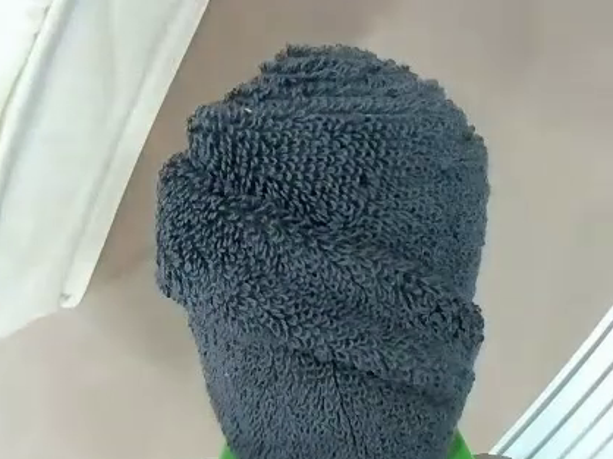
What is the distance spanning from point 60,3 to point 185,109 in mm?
145

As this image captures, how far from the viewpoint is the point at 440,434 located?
108 millimetres

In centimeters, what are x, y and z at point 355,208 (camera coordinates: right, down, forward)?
(0.9, -0.4, 9.6)

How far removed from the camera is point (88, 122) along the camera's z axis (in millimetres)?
276

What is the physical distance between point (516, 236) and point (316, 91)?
248mm

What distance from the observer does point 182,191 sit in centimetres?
9.7

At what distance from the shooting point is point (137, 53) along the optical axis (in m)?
0.28

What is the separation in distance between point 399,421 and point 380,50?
25.1 centimetres

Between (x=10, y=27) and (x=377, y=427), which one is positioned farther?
(x=10, y=27)

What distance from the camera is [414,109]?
0.10m

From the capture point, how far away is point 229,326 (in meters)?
0.10

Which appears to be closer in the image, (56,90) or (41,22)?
(56,90)

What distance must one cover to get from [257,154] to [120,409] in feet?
1.26

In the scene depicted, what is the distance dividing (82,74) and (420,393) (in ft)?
0.75

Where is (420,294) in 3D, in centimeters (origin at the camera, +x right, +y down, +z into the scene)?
(2.2, 1.2, 10.0)

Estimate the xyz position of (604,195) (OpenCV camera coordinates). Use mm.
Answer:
(182, -24, 290)

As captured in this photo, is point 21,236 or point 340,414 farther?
point 21,236

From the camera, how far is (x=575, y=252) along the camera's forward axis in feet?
0.99

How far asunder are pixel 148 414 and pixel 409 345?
36.1 cm

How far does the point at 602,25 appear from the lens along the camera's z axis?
0.27 metres

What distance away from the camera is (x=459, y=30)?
0.959ft

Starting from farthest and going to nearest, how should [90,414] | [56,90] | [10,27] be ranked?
[90,414] → [10,27] → [56,90]

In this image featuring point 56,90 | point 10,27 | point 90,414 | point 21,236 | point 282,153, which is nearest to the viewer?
point 282,153
